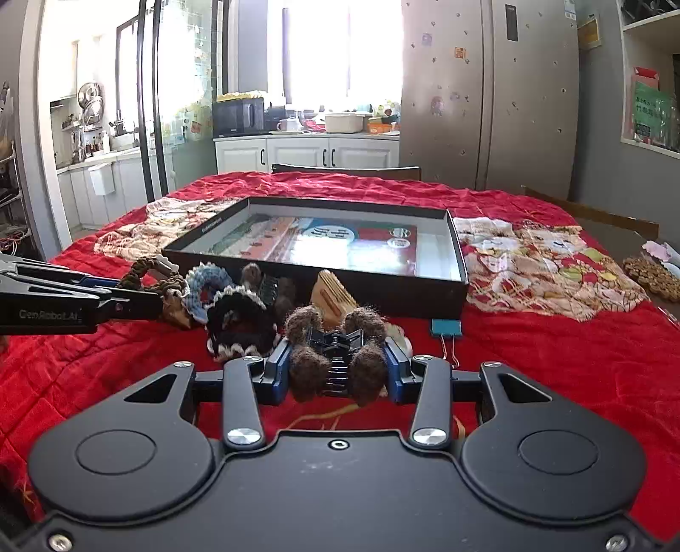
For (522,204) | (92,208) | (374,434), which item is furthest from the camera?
(92,208)

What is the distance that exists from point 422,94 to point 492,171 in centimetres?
50.7

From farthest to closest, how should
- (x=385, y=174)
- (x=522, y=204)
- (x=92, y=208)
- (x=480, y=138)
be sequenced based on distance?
(x=92, y=208) > (x=480, y=138) > (x=385, y=174) > (x=522, y=204)

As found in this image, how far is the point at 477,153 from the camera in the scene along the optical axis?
1359 mm

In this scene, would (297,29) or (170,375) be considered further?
(297,29)

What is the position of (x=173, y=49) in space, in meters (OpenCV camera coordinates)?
(-1.194, -1.580, 1.647)

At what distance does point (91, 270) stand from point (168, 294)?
0.973ft

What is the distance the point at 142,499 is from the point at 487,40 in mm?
1693

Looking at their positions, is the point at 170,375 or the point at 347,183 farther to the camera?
the point at 347,183

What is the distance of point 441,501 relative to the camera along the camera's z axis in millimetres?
39

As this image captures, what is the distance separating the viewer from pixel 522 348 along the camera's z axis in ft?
0.763

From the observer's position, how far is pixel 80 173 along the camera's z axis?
2.496 meters

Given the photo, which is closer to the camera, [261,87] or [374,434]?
[374,434]

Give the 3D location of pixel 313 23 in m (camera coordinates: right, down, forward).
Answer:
(-0.194, -1.925, 1.948)

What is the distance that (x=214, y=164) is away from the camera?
230.6 cm

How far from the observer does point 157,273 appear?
212 mm

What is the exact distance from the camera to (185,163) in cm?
205.5

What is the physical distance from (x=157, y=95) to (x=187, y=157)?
57.7cm

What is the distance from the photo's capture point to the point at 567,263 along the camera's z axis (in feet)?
1.213

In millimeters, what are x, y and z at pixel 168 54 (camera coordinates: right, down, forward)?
(-1208, -1512, 1623)

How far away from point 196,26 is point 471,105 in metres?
2.131

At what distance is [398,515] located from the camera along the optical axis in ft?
0.120

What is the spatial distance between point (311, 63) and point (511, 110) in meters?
1.631
